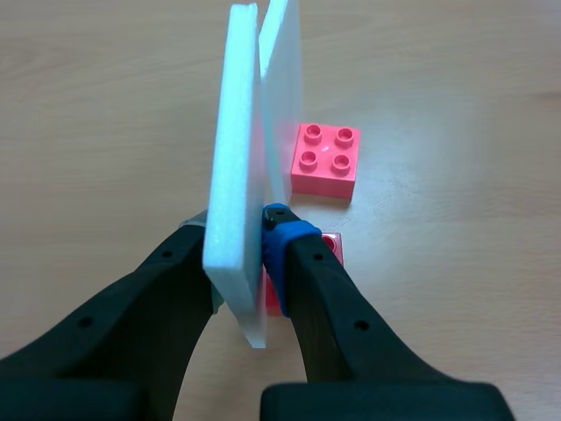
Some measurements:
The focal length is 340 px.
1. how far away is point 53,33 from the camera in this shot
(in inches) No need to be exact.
10
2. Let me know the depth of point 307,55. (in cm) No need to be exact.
23
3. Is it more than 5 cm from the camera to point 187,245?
Yep.
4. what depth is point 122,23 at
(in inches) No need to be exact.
10
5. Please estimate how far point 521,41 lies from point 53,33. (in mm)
337
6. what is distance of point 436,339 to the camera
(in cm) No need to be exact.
15
